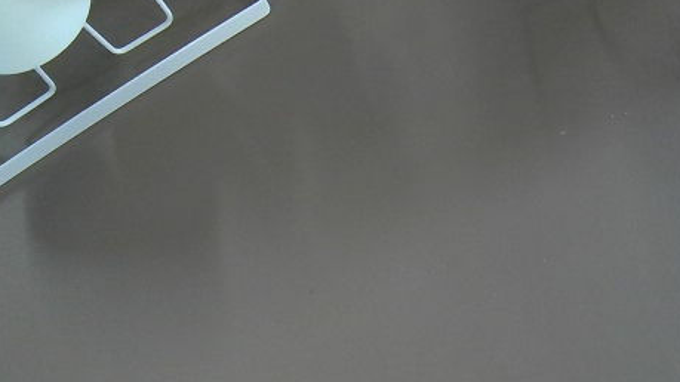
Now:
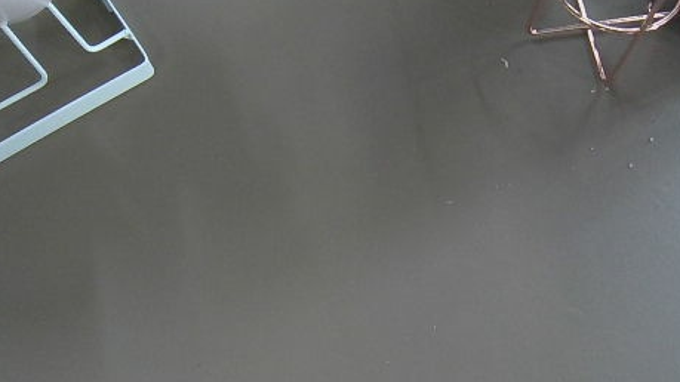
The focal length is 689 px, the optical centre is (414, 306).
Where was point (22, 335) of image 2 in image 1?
[151, 262]
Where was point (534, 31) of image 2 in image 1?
out of view
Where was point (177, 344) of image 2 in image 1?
[290, 272]
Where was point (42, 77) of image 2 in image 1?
[167, 17]
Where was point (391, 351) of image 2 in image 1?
[499, 284]
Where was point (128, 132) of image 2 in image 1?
[245, 69]
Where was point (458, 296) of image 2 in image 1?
[569, 229]
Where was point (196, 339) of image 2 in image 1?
[308, 268]
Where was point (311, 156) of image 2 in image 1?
[421, 88]
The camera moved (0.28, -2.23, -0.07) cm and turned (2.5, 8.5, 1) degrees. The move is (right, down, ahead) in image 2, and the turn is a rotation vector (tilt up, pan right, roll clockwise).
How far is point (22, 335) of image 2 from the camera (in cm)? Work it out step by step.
In image 1: (151, 262)
Lens distortion: small
With the camera's turn undone = (151, 262) rotated by (-2.5, -8.5, -1) degrees = (26, 296)
Shift in y = 296 − 335 = -39 px
Pixels from centre = 296 − 306 = -10 px
Depth = (focal length × move down − pixels from centre × move ahead) / shift = (689 × (-2.23) − (-10) × (-0.07)) / (-39) = (-1536.47 − 0.7) / (-39) = -1537.17 / (-39) = 39.4 cm
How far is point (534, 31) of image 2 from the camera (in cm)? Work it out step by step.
In image 1: out of view, so can't triangulate
Depth by eye ≈ 45.5 cm
